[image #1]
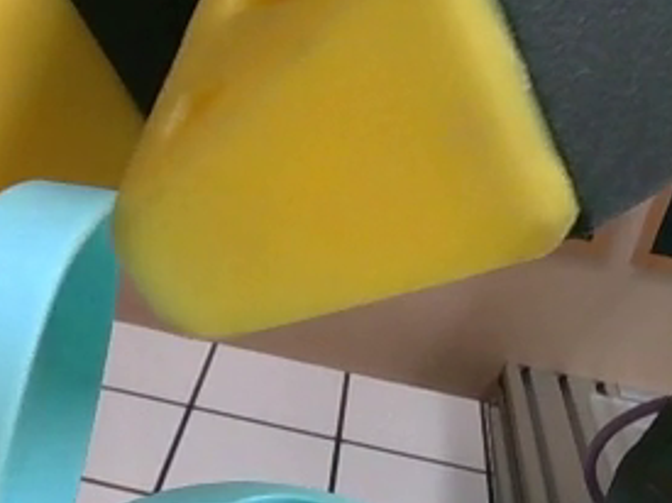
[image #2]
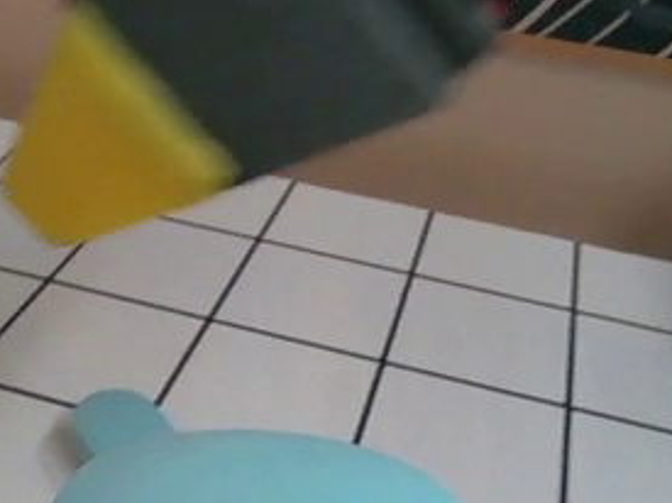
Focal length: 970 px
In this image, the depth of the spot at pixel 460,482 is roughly 17.9 in.
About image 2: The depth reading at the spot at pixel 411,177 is 29.9 in.
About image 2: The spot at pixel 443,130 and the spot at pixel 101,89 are 24.3 in apart.
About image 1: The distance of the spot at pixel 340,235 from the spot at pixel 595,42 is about 1.2 in.
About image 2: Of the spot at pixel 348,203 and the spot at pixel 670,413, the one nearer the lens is the spot at pixel 670,413.
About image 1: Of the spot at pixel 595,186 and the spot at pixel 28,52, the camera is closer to the spot at pixel 595,186.
